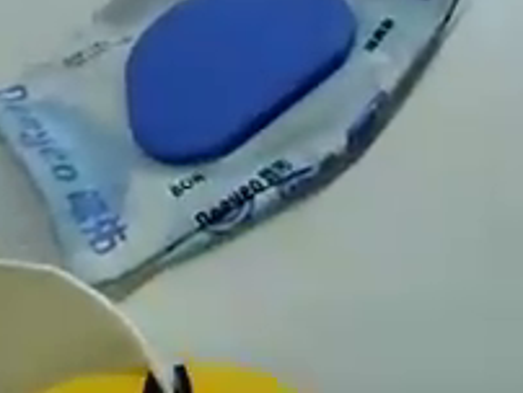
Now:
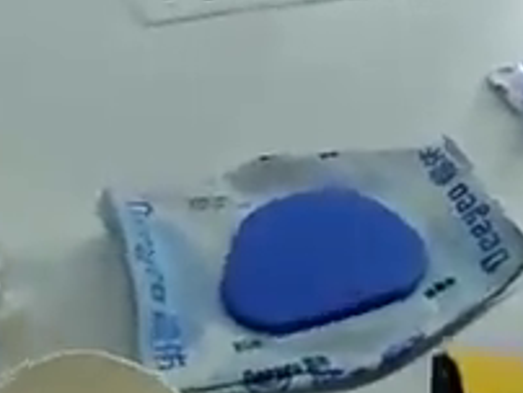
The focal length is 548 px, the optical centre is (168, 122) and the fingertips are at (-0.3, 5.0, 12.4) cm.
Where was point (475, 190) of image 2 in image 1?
out of view
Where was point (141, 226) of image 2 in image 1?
[19, 111]
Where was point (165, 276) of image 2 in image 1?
[68, 152]
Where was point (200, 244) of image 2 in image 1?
[93, 101]
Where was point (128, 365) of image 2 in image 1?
[4, 266]
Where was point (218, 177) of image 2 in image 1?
[87, 24]
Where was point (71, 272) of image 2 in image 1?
out of view
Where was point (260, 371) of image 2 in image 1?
[214, 207]
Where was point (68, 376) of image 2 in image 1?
out of view
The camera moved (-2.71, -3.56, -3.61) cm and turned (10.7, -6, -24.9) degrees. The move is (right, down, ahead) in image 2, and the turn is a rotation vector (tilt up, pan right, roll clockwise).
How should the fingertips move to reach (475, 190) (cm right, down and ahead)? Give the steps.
In image 1: out of view, so can't triangulate
Depth ≈ 27.7 cm
Right of the camera ≈ 17.6 cm
Down from the camera ≈ 3.9 cm
From the fingertips = (right, down, depth) − fingertips = (17.6, 3.9, 27.7) − (-0.3, 5.0, 12.4) = (17.9, -1.1, 15.3) cm
Between the fingers? no
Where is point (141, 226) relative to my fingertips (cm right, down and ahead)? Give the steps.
In image 1: (19, 111)
Lens distortion: small
Without the rotation = (19, 111) rotated by (-10.7, 6, 24.9) degrees = (73, 161)
Shift in x = 73 − 141 = -68 px
Pixels from centre = 73 − 168 = -95 px
Depth = (focal length × move right − pixels from centre × move ahead) ÷ shift = (548 × (-2.71) − (-95) × (-3.61)) ÷ (-68) = (-1485.08 − 342.95) ÷ (-68) = -1828.03 ÷ (-68) = 26.9 cm
Right of the camera = (x − centre x) × depth ÷ focal length = (141 − 168) × 26.9 ÷ 548 = -1.3 cm
Down from the camera = (y − centre y) × depth ÷ focal length = (226 − 122) × 26.9 ÷ 548 = 5.1 cm
From the fingertips = (right, down, depth) − fingertips = (-1.3, 5.1, 26.9) − (-0.3, 5.0, 12.4) = (-1.0, 0.1, 14.5) cm
Between the fingers? no
